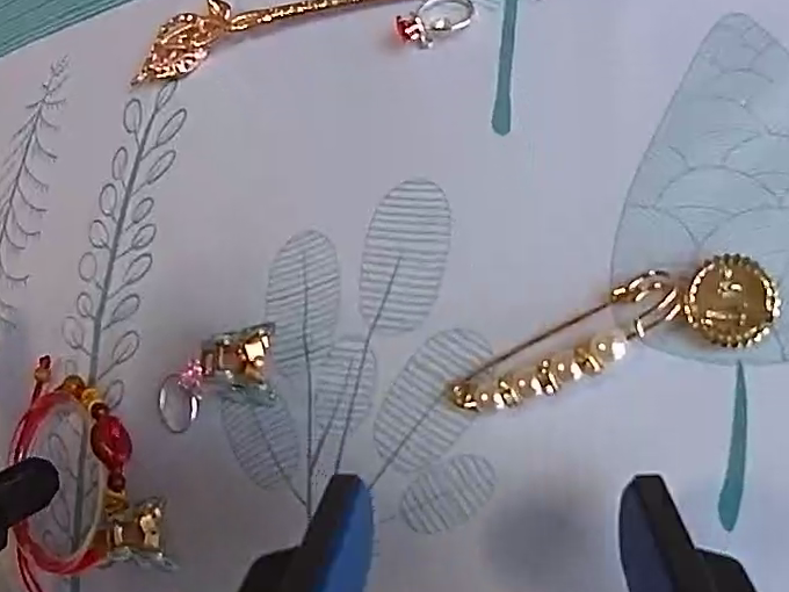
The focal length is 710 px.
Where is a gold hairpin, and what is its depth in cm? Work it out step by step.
Position in the image: (726, 302)
Edge pixels: (485, 362), (778, 288)
Size in pixels = √((778 − 485)² + (362 − 288)²) = 302 px
Real size ≈ 6.5 cm
Distance = focal length × real size / size in pixels = 710 × 6.5 / 302 = 15.3 cm
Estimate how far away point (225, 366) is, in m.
0.17
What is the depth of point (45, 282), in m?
0.22
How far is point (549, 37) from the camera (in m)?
0.17
